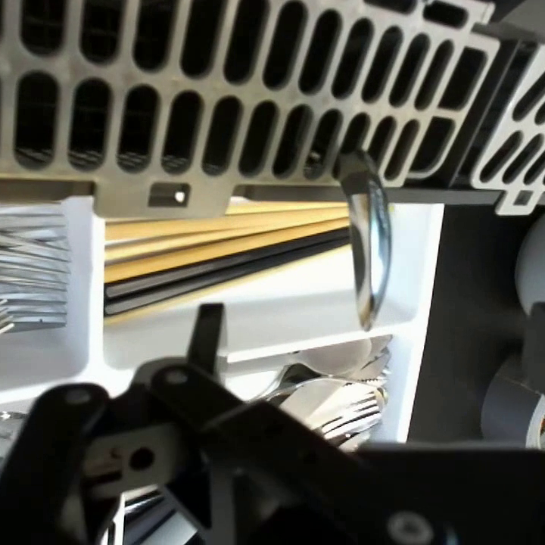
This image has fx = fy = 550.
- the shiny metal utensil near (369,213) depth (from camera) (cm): 15.2
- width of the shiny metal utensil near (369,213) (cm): 1.1
